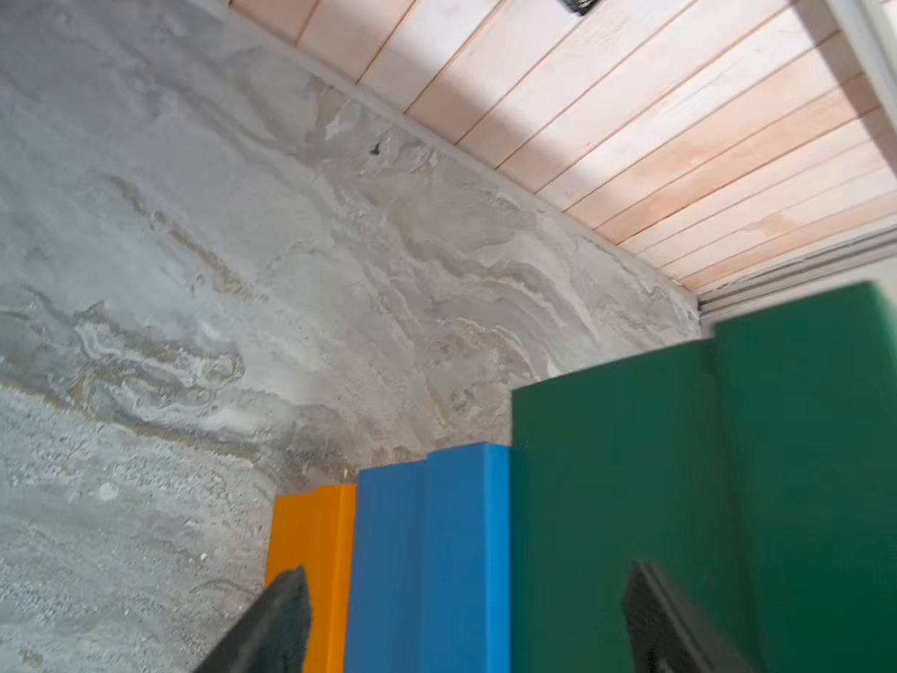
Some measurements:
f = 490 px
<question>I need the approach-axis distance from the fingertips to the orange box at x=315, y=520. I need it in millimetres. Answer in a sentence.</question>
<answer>Looking down the gripper's axis, the fingertips are behind the orange box by 144 millimetres.</answer>
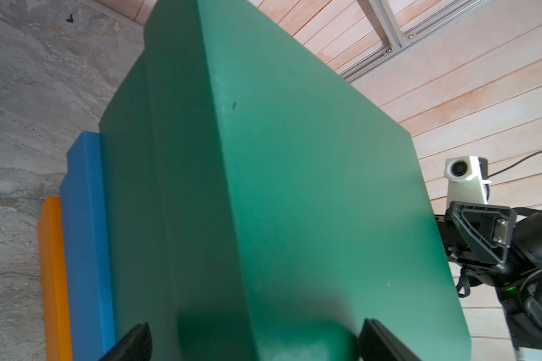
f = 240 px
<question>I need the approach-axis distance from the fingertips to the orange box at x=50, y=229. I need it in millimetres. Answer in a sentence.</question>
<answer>Looking down the gripper's axis, the fingertips are behind the orange box by 128 millimetres.</answer>
